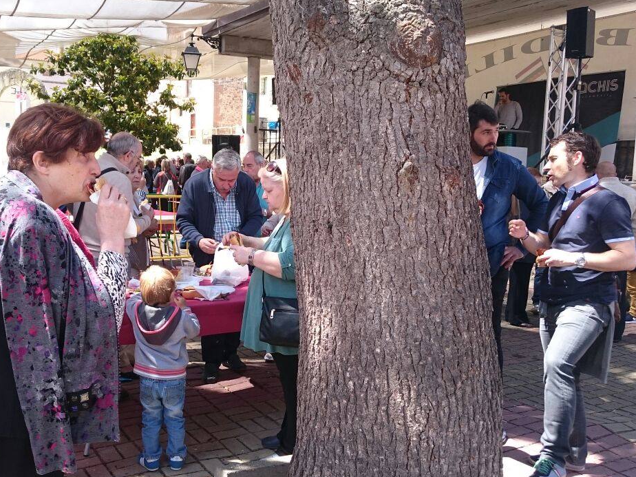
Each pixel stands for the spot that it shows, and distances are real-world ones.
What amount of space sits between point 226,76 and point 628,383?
14991 millimetres

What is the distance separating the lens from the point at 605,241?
350cm

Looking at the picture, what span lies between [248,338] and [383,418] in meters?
1.74

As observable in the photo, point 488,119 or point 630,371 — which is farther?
point 630,371

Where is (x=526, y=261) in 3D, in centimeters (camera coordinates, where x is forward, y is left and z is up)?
(750, -230, -26)

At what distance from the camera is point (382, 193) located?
6.38ft

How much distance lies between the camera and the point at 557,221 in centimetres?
377

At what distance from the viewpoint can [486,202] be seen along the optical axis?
4.12m

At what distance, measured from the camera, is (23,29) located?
1205 cm

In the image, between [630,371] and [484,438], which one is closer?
[484,438]

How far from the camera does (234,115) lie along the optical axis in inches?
1457

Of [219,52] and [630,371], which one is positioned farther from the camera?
[219,52]

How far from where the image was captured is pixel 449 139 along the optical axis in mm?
1963

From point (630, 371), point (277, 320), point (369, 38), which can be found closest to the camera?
point (369, 38)

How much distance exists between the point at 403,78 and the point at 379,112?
0.37 ft

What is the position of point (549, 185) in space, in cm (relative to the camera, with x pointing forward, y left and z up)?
(845, -286, 66)

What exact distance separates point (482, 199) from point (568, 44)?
20.2 feet

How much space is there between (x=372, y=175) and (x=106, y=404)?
1.07 metres

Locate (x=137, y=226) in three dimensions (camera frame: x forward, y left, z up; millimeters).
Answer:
(4585, 1276, 88)

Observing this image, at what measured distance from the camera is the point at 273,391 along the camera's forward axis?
5.16 meters

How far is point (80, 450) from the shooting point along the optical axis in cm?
397

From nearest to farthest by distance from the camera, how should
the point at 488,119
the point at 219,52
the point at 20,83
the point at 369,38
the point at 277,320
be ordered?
the point at 369,38, the point at 277,320, the point at 488,119, the point at 219,52, the point at 20,83

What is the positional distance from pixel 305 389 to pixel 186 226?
343 centimetres
